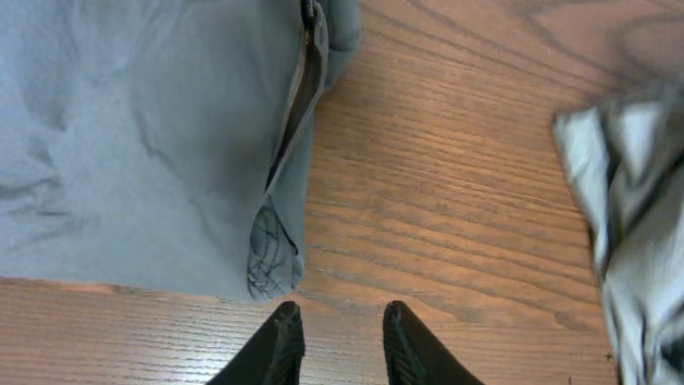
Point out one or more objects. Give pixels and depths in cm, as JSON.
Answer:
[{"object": "grey shorts", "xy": [136, 140], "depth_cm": 16.0}]

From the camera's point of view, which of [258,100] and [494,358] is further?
[494,358]

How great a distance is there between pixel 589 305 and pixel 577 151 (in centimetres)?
12.0

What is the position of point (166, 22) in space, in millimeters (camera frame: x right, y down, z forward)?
(-76, -74, 152)

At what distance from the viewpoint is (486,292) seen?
25.2 cm

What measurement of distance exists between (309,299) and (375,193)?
3.30 inches

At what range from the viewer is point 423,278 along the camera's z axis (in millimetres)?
245

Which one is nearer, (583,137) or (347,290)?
(347,290)

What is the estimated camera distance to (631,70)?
11.88 inches

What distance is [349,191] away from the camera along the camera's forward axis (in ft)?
0.794

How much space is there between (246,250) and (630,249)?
10.60 inches

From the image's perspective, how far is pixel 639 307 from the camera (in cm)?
24.9

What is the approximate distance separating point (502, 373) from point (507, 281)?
0.065 metres

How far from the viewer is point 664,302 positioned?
23.7cm

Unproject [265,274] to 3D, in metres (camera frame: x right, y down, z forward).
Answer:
(-0.042, 0.045, 0.194)

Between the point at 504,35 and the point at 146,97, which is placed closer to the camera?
the point at 146,97

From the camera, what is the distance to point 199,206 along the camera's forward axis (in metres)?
0.168

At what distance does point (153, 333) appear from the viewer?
0.209 m
